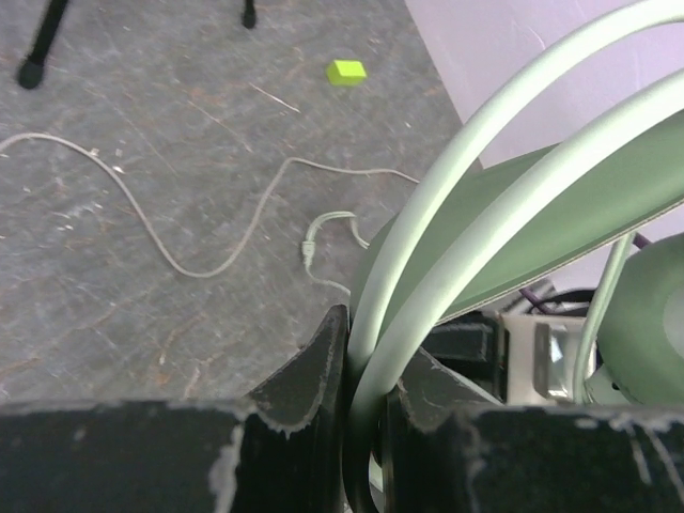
**Question:** Okay, how far behind the green headband at (594, 203) does the point at (552, 137) sit? Answer in a sentence.
**Answer:** The point at (552, 137) is farther from the camera than the green headband at (594, 203) by 646 mm.

**Question:** Okay, how far behind the point at (464, 142) does the point at (5, 342) sit? Answer in a sentence.
**Answer:** The point at (5, 342) is farther from the camera than the point at (464, 142) by 267 mm.

**Question:** Okay, how far behind the point at (655, 176) does the point at (327, 248) sit? Answer in a sentence.
**Answer:** The point at (327, 248) is farther from the camera than the point at (655, 176) by 461 mm.

